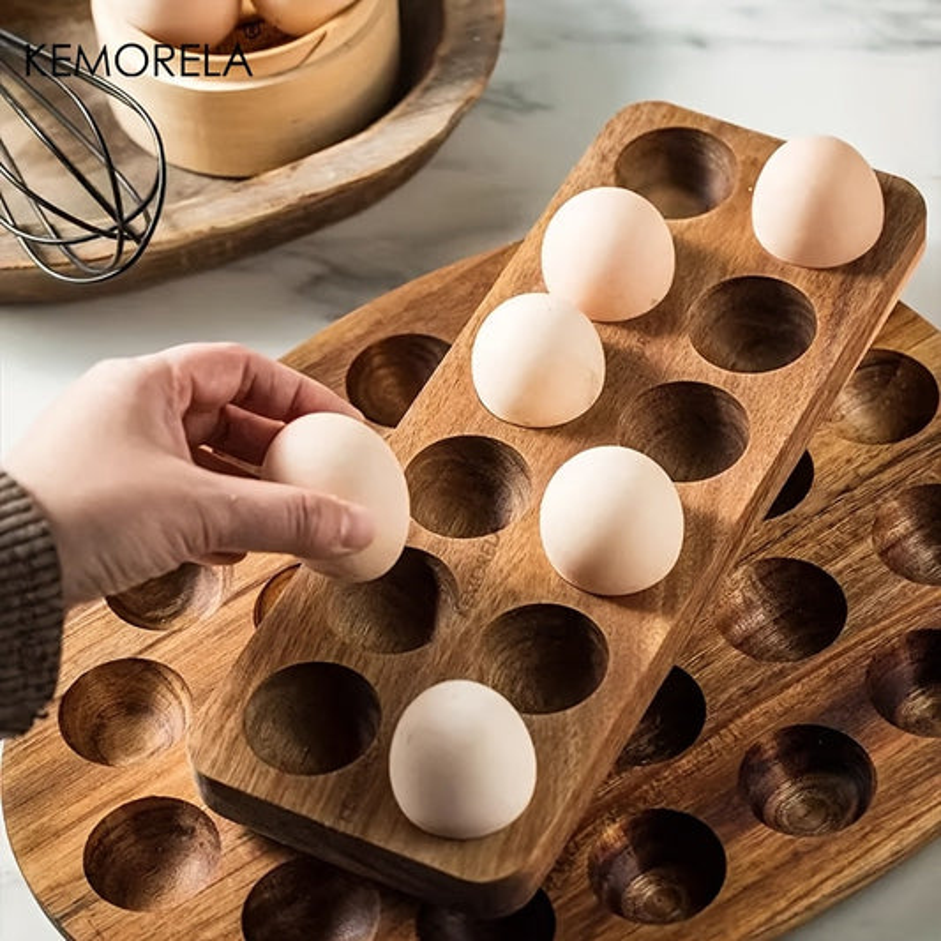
[request] how far is the brown egg seen at (608, 255) from the white egg seen at (346, 479) in real life
[reply] approx 137 mm
[request] Planning a pinch grasp: is the wooden egg tray seen at (495, 557) narrower than the 50 mm finger gap? Reply YES or NO.
[reply] NO
[request] Tell me how wide the brown egg seen at (608, 255) is.
[reply] 45 mm wide.
[request] Depth to the wooden egg tray seen at (495, 557), please.
[reply] Looks like 893 mm.
